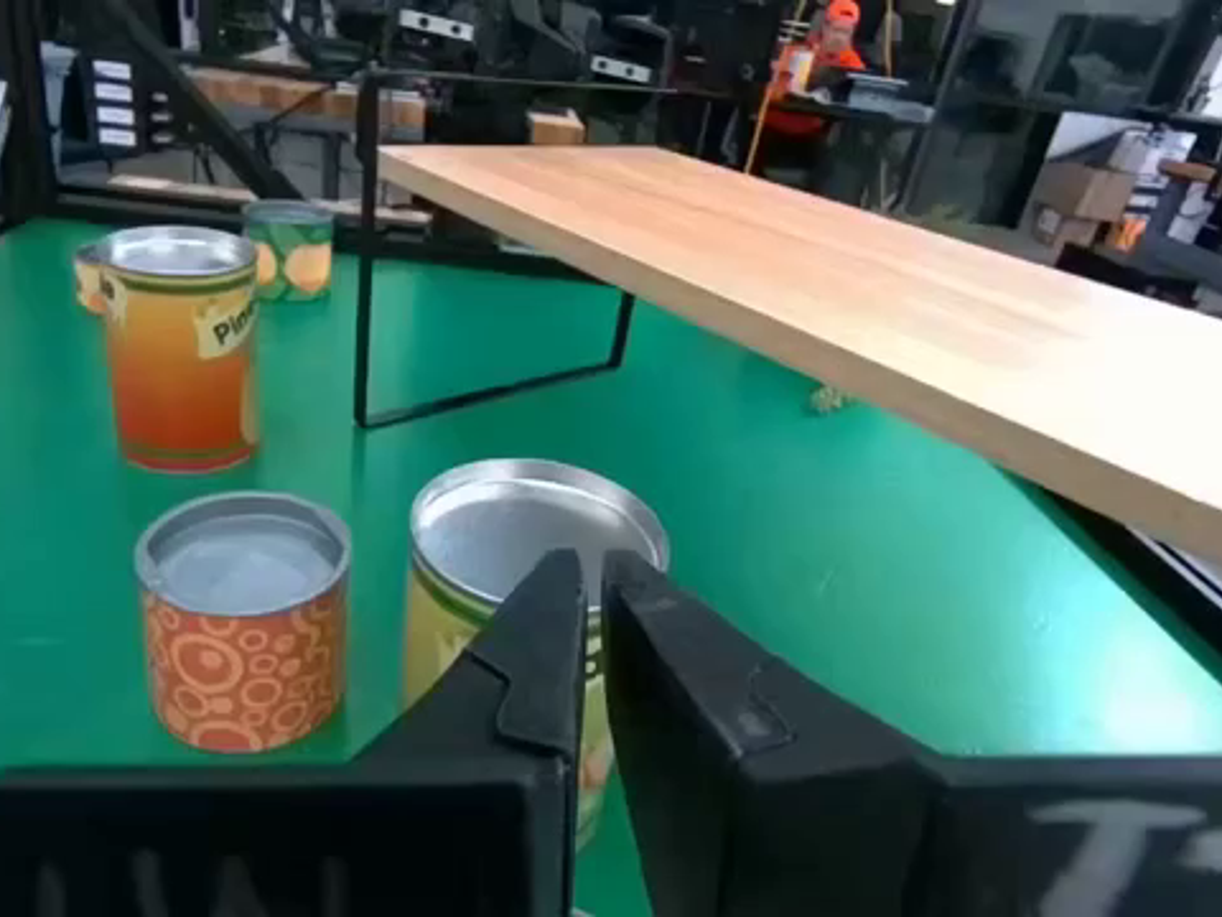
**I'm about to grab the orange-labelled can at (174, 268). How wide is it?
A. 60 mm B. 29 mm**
A.

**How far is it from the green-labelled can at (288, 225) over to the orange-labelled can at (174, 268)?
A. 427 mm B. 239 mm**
B.

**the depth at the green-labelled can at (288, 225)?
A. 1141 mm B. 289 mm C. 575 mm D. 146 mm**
C.

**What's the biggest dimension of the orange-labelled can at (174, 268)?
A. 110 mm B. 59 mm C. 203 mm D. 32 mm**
A.

